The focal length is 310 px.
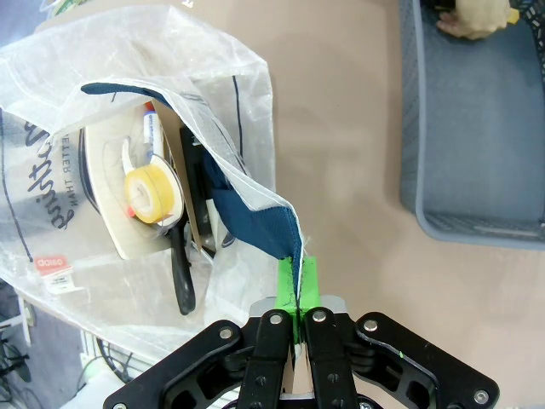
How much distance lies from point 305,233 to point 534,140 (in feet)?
1.111

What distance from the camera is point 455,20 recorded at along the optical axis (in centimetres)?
27.0

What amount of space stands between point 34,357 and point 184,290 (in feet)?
9.278

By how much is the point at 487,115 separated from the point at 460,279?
20.9 centimetres

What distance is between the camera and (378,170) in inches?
13.47

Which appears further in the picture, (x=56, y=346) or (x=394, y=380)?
(x=56, y=346)

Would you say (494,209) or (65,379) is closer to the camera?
(494,209)

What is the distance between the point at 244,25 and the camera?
0.366 meters

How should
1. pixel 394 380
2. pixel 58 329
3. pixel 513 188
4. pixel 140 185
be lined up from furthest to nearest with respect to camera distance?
pixel 58 329, pixel 513 188, pixel 140 185, pixel 394 380

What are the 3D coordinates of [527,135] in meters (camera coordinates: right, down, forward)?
(0.334, -0.098, 0.296)

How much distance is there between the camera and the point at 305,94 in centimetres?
35.5

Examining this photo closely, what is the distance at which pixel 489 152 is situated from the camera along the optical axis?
311mm

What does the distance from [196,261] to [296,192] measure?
0.464 feet

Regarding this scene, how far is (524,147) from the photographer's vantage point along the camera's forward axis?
29.9 centimetres

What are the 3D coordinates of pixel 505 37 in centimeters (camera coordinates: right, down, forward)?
(32.4, -24.0, 28.9)

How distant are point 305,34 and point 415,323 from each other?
394 mm

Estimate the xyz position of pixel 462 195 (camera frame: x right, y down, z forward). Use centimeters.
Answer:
(22.8, -1.8, 32.2)

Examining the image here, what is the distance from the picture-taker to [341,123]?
348mm

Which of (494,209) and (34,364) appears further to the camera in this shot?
(34,364)

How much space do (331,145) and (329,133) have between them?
0.015 m

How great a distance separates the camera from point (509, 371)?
0.314 meters

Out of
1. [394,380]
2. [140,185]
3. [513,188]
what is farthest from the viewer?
[513,188]

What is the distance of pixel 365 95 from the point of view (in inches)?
13.41
